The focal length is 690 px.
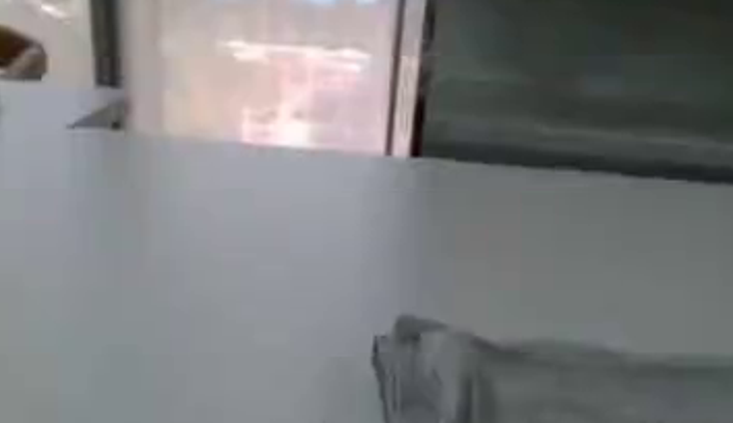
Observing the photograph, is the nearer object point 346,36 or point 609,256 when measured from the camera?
point 609,256

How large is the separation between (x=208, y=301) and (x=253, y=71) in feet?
4.844

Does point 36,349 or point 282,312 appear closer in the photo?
point 36,349

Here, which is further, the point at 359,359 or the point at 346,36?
the point at 346,36

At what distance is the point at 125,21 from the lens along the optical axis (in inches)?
67.71

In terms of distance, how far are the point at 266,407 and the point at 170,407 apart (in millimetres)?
33

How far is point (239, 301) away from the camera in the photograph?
0.323 meters

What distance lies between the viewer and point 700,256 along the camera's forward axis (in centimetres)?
44.4

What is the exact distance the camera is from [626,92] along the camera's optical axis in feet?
5.033

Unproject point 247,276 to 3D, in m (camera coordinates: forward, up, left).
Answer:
(0.352, -0.034, 0.061)

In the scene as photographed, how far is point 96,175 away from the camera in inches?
19.45

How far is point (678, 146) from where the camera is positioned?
117.1cm

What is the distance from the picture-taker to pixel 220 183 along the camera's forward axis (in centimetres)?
50.1

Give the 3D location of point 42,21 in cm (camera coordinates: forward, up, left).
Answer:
(173.9, 45.5, 78.6)

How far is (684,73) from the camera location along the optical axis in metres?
1.521

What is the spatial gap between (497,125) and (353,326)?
896 mm

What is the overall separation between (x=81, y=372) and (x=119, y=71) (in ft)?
5.326

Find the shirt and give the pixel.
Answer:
(442, 411)
